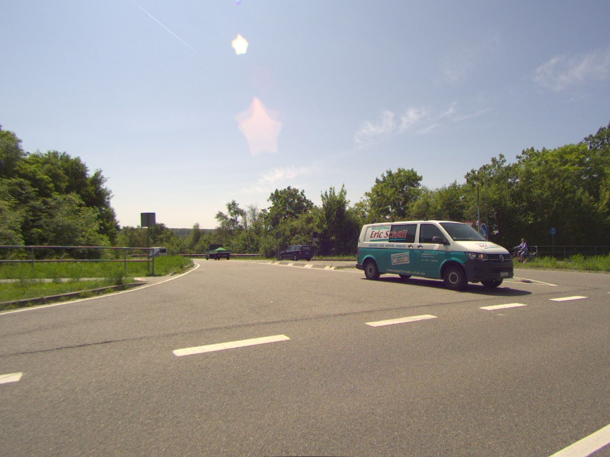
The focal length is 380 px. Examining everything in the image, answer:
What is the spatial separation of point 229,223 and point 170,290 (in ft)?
194

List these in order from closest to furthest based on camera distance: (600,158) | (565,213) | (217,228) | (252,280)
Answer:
(252,280) → (565,213) → (600,158) → (217,228)

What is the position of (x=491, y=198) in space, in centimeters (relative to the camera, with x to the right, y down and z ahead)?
(1820, -279, 3641)

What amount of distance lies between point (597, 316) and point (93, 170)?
146ft

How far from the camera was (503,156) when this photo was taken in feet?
134

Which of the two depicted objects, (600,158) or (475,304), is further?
(600,158)

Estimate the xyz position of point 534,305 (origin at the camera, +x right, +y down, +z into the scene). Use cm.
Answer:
(472, 152, 764)

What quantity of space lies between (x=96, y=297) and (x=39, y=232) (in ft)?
79.6

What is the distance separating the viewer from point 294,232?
43.5m

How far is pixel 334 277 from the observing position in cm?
1295

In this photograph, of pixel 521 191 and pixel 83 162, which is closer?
pixel 521 191

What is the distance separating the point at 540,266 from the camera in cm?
1894

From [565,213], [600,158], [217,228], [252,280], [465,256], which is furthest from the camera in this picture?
[217,228]

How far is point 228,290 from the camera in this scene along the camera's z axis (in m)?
9.64

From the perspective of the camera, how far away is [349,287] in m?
9.99

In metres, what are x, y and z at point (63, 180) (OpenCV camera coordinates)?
(-23.26, -4.45, 36.51)

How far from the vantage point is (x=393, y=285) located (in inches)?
410

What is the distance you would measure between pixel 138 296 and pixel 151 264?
7.44 m

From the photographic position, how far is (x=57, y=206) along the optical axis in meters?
29.8

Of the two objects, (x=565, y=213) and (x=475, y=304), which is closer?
(x=475, y=304)

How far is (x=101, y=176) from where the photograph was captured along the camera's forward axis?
41.5m

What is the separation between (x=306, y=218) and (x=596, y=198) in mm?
28559

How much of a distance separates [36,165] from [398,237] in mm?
34612
